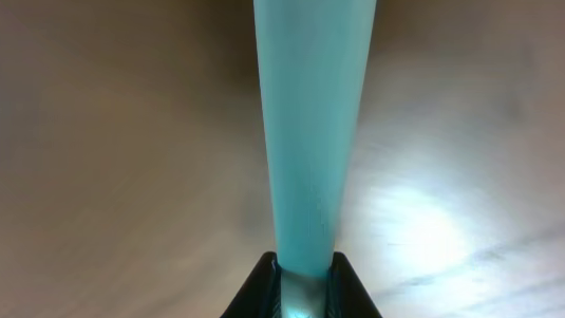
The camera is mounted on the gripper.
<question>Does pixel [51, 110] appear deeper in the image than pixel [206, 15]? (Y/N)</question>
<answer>Y.</answer>
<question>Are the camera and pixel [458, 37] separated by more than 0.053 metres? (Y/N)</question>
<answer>Y.</answer>
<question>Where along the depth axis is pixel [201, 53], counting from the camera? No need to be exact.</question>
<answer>0.11 metres.</answer>
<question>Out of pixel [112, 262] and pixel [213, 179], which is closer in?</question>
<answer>Pixel [213, 179].</answer>
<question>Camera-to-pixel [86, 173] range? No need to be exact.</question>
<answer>0.14 metres.</answer>
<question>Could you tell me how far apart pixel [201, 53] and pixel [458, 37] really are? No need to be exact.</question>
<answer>0.08 metres.</answer>
